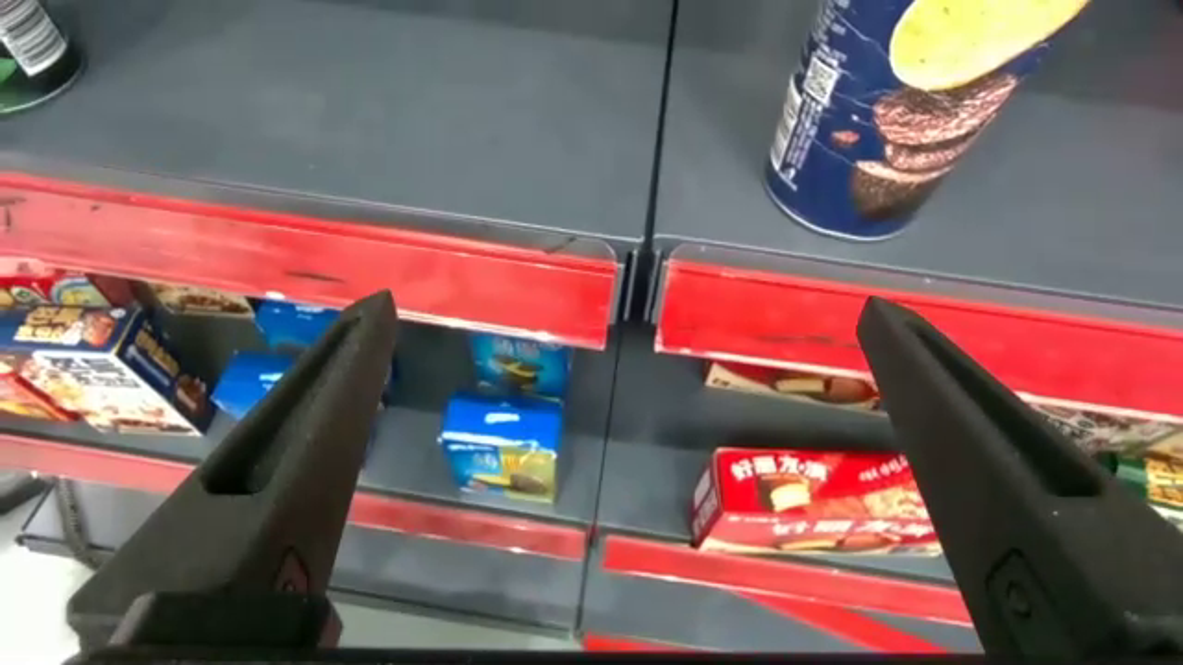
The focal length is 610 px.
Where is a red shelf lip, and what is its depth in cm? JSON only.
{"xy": [466, 283], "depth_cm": 24.2}
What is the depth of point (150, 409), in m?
0.539
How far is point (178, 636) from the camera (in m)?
0.058
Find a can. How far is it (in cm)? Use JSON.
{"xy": [914, 67], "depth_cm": 18.1}
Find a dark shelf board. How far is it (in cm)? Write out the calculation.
Pixel: (453, 113)
Opposite edges: (51, 103), (657, 124)
Size in the image = √((657 − 51)² + (124 − 103)²) = 606 px
True size ≈ 26.6 cm
Distance from the camera = focal length × true size ÷ size in the image = 610 × 26.6 ÷ 606 = 26.8 cm
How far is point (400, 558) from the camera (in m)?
0.812
